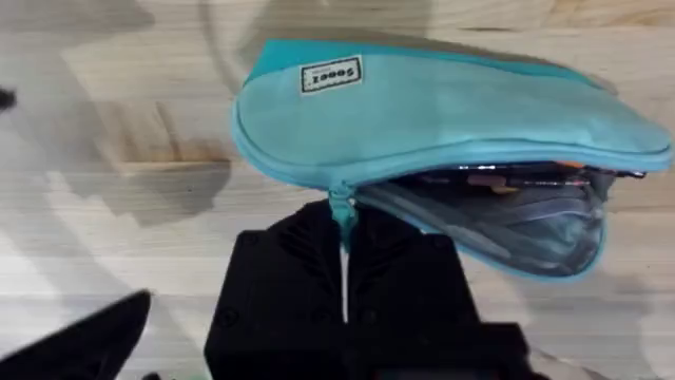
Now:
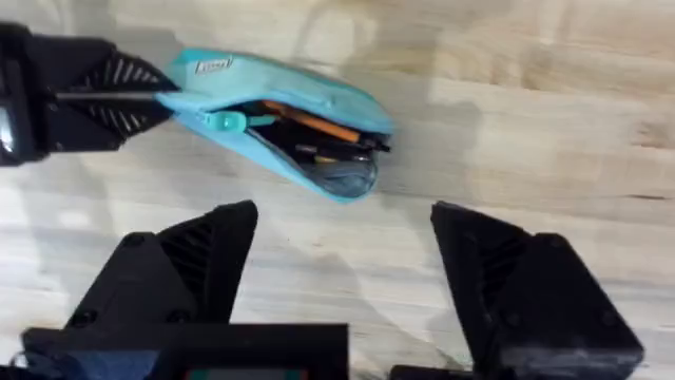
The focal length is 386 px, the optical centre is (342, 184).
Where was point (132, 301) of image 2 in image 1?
on the gripper
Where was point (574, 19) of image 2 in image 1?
out of view
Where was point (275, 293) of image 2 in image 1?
hidden
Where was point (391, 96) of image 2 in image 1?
[608, 69]
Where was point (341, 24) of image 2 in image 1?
out of view
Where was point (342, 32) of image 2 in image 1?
out of view
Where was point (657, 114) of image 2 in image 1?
out of view
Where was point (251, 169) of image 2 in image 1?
hidden
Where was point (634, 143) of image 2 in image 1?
out of view
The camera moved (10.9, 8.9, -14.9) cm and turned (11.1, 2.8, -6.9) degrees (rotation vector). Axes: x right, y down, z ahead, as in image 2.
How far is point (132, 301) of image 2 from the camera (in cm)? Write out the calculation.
In image 1: it moves with the camera, so can't triangulate
Depth by eye ≈ 11.5 cm
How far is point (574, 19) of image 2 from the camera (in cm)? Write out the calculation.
In image 1: out of view, so can't triangulate
Depth by eye ≈ 38.0 cm
